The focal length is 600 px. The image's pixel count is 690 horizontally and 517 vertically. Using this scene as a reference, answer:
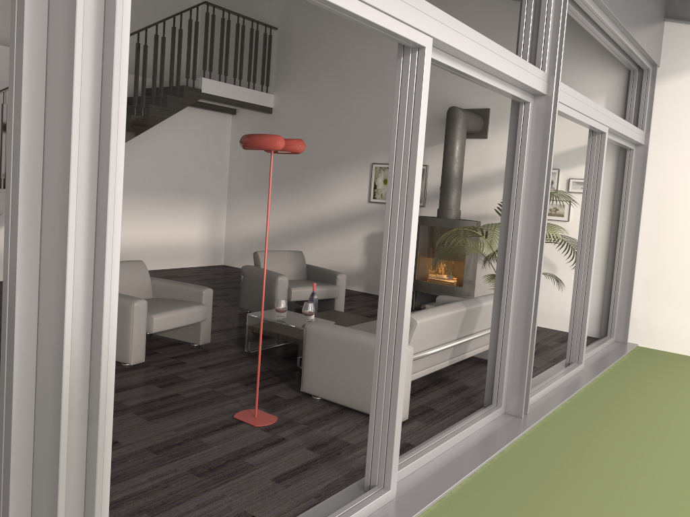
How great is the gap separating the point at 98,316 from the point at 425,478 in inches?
86.5

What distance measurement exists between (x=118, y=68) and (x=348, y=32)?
26.3 ft

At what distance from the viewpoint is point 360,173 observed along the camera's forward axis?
29.3ft

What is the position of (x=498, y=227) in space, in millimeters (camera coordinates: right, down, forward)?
(1762, -86, 6835)

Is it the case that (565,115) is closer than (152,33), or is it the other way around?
(565,115)

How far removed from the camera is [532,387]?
4.82m

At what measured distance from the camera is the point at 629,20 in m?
5.26

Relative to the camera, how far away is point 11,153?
1.45m

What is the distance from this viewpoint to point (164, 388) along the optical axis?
13.9 ft

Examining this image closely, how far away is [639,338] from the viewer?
262 inches

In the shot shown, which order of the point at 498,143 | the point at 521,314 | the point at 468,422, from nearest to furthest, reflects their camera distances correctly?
1. the point at 468,422
2. the point at 521,314
3. the point at 498,143

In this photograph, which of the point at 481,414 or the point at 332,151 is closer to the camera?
the point at 481,414

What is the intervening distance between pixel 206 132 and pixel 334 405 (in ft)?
23.3

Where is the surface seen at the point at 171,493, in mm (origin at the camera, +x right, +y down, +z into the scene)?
(-824, 1228, 2835)

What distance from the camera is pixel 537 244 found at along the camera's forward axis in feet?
13.2

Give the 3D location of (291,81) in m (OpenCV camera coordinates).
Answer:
(-0.87, -2.50, 9.72)

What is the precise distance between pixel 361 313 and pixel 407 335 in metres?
4.56

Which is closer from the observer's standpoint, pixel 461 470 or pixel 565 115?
pixel 461 470

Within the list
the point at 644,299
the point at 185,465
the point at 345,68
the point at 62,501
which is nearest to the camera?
the point at 62,501

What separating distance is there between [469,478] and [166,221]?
299 inches

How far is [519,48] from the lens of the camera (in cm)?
402

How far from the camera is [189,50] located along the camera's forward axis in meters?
8.55

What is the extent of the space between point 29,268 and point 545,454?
3157mm
